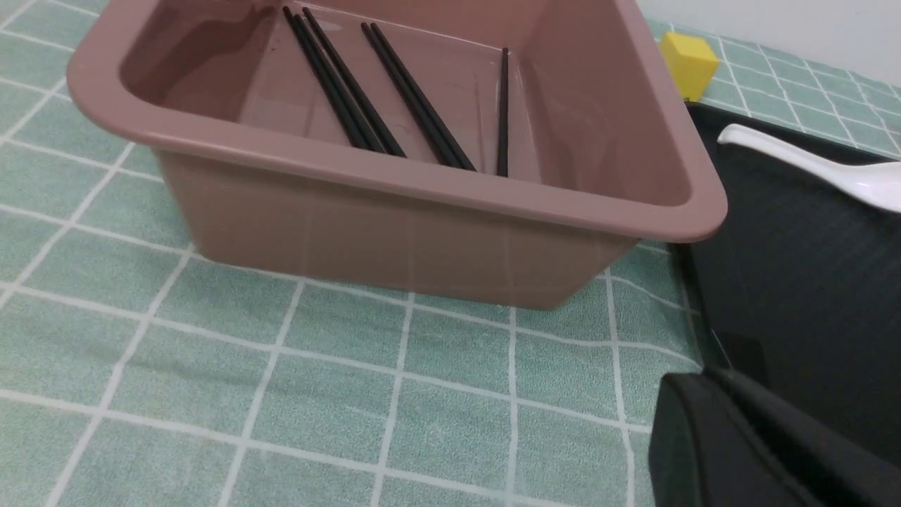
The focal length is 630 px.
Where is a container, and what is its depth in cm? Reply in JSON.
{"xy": [422, 184], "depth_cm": 20.0}
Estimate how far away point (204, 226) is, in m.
0.24
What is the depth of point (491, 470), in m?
0.23
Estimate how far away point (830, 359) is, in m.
0.32
